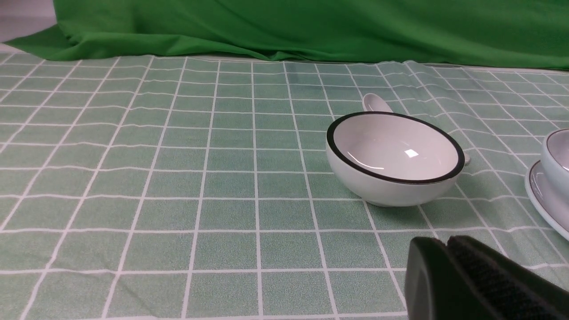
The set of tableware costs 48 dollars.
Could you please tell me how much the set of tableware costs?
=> The set of tableware costs 48 dollars.
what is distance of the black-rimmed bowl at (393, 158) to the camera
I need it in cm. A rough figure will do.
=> 38 cm
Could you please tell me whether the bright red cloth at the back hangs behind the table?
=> The cloth is green, not red.
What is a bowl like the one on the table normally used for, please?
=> It is normally used for holding or serving food.
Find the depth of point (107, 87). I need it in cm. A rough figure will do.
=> 51 cm
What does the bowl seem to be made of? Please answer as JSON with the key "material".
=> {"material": "ceramic"}
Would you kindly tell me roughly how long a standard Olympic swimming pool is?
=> An Olympic swimming pool is 50 metres long.
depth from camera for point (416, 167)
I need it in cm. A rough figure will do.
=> 36 cm
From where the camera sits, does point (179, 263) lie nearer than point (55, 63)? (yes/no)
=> yes
